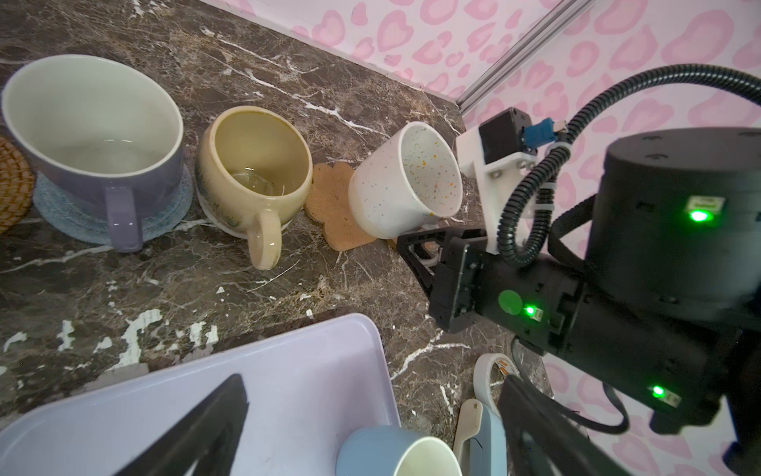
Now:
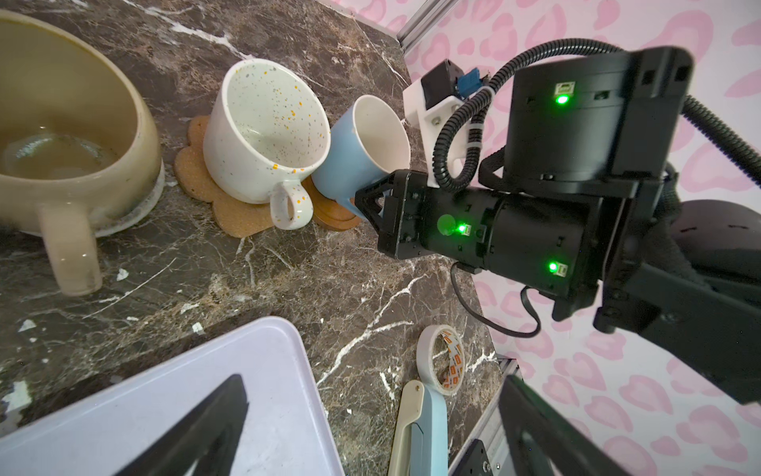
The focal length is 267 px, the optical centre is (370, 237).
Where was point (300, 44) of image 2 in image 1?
[384, 112]
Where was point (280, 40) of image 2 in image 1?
[370, 110]
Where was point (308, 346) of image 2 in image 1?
[383, 346]
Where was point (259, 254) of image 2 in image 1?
[351, 265]
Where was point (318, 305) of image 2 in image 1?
[391, 313]
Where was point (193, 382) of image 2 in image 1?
[305, 352]
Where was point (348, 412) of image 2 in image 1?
[413, 413]
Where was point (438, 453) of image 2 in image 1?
[498, 469]
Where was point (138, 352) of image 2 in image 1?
[274, 322]
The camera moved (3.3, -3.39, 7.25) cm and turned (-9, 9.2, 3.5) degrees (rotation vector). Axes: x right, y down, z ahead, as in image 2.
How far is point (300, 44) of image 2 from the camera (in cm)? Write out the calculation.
Same point in image 1: (384, 112)
Lens distortion: small, but non-square pixels can throw off triangulation
Depth ≈ 38.6 cm
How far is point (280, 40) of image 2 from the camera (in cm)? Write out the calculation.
Same point in image 1: (370, 110)
Lens distortion: small, but non-square pixels can throw off triangulation
Depth ≈ 36.3 cm
